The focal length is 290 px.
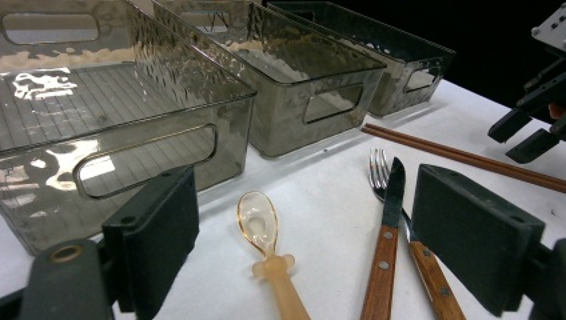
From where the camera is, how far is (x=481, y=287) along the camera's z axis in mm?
72

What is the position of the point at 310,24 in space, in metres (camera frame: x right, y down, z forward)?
(0.039, -0.194, 0.411)

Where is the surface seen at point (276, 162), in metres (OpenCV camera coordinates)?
(-0.006, 0.001, 0.271)

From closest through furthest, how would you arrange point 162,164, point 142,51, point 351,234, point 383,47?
point 162,164, point 351,234, point 142,51, point 383,47

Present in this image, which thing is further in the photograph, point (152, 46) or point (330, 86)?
point (152, 46)

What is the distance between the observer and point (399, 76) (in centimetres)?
34.3

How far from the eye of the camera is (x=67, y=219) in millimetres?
159

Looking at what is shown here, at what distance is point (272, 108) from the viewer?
237 millimetres

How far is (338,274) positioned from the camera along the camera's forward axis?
0.623ft

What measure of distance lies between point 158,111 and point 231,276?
0.199m

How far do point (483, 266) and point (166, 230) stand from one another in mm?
80

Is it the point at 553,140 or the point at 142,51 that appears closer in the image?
the point at 553,140

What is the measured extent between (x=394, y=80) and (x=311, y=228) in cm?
22.6

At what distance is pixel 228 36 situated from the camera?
46.6cm

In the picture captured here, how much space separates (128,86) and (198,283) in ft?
0.847

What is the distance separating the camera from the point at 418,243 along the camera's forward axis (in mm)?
206

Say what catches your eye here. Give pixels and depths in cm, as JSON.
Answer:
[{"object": "spoon", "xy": [263, 231], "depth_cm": 20.7}]

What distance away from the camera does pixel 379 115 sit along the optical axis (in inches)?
14.81
